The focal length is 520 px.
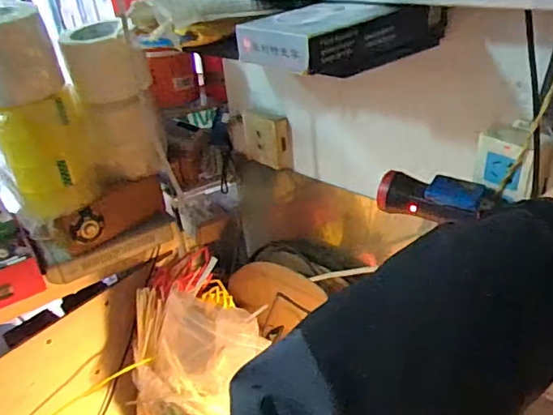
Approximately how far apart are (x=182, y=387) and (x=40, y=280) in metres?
0.282

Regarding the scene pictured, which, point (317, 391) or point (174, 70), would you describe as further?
point (174, 70)

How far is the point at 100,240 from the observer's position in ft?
2.724

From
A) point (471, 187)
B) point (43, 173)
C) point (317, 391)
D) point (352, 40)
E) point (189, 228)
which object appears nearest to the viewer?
point (317, 391)

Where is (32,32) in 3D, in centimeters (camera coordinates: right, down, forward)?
(-31.2, -22.5, 66.1)

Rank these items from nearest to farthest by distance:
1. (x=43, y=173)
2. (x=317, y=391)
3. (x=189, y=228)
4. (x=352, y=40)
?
1. (x=317, y=391)
2. (x=352, y=40)
3. (x=43, y=173)
4. (x=189, y=228)

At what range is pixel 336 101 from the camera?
709 millimetres

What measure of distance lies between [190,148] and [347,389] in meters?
0.757

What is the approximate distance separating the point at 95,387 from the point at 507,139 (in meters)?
0.777

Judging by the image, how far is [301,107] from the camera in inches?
30.18

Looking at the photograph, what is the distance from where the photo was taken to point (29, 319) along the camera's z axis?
0.862 metres

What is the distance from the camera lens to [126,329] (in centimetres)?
94.6

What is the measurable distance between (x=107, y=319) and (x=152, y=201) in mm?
229

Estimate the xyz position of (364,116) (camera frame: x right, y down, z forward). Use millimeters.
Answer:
(119, -123, 698)

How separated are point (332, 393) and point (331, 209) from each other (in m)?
0.837

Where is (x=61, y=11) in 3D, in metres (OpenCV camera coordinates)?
(-0.965, -0.878, 2.314)

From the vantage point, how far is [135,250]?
89.9cm

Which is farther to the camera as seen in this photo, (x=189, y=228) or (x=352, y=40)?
(x=189, y=228)

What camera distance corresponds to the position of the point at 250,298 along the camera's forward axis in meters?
0.964

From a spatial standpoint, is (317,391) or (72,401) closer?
(317,391)

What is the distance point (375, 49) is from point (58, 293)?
0.672 metres

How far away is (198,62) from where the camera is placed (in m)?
0.947
